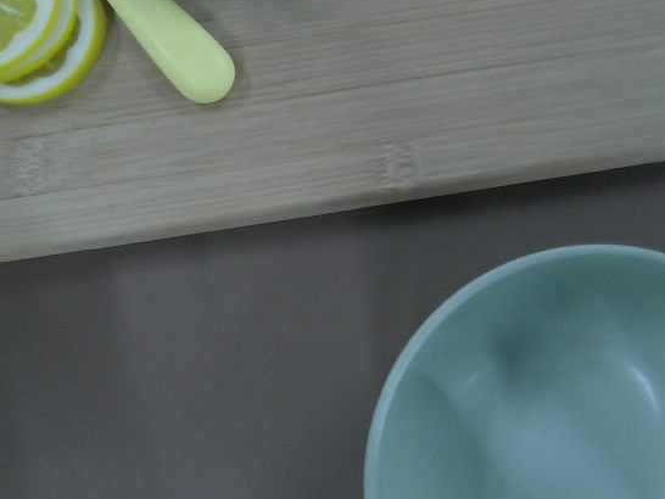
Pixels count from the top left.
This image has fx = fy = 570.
Input: what's the real distance the spot at (27, 244) to the spot at (316, 494)
A. 322 mm
B. 91 mm
C. 139 mm
D. 211 mm
Output: C
Input: Check: the spot at (462, 457) nearer than 500 mm to camera?
A. No
B. Yes
Output: B
Input: How far from the camera would you say the spot at (604, 295) is?
A. 256 mm
B. 178 mm
Output: B
Input: From where this photo was taken, how far away is the spot at (219, 127)?
A. 779 mm
B. 208 mm
C. 323 mm
D. 502 mm
Output: B
Input: Tell me the distance between the camera and the spot at (14, 399).
A. 104 mm
B. 212 mm
Output: B
Input: From the camera, how far is the spot at (411, 100)?
A. 831 mm
B. 104 mm
C. 208 mm
D. 416 mm
Output: C
Input: From where this photo was taken, how far away is the spot at (316, 494)?
A. 207 mm
B. 311 mm
Output: A
